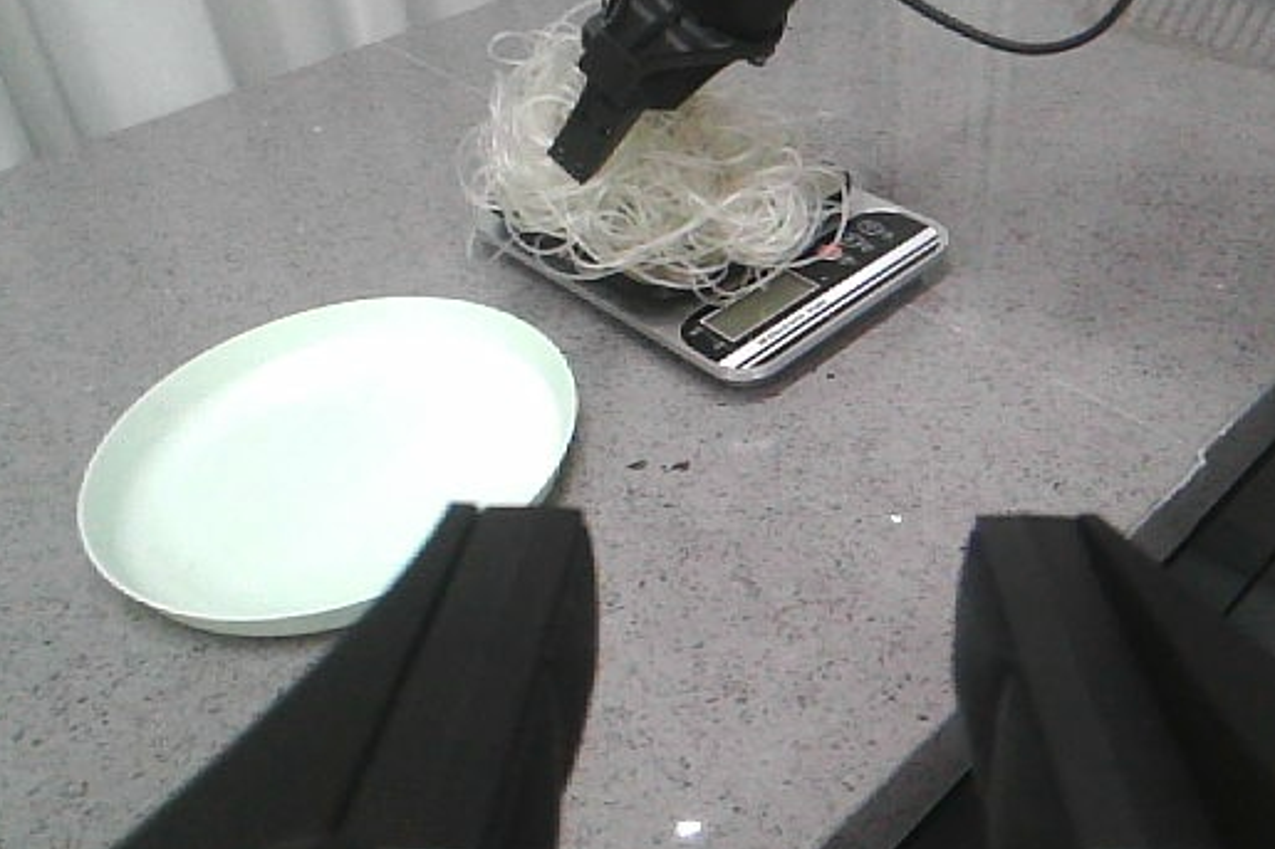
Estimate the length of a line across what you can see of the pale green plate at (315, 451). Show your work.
Real span ~ 18.0 cm
Edges: (117, 591), (531, 324)
Span in the image = sqrt((531 - 117)**2 + (591 - 324)**2) = 493 px
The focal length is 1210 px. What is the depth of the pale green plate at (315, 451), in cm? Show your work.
Distance = focal length * real span / span in the image = 1210 * 18.0 / 493 = 44.2 cm
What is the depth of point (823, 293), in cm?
53.2
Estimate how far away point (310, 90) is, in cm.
79.0
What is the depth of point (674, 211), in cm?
51.6
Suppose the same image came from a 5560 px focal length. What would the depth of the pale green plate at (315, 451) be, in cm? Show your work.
Distance = focal length * real span / span in the image = 5560 * 18.0 / 493 = 203.0 cm
